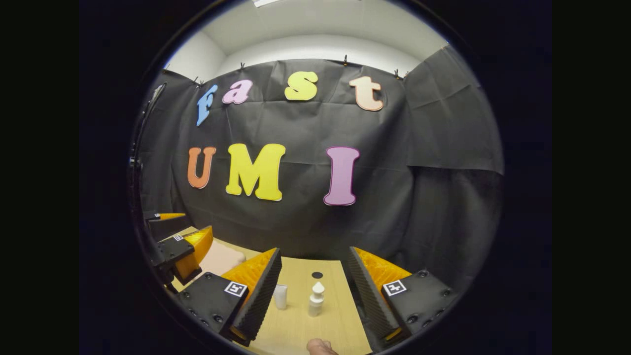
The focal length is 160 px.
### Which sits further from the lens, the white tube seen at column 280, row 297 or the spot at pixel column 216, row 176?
spot at pixel column 216, row 176

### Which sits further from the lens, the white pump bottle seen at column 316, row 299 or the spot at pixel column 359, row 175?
spot at pixel column 359, row 175

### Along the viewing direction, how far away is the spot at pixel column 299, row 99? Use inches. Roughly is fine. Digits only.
29

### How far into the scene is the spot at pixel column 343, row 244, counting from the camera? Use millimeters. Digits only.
840

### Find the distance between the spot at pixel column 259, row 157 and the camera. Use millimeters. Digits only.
773

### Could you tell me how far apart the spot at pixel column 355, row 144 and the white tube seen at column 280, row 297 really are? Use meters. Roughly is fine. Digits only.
0.81

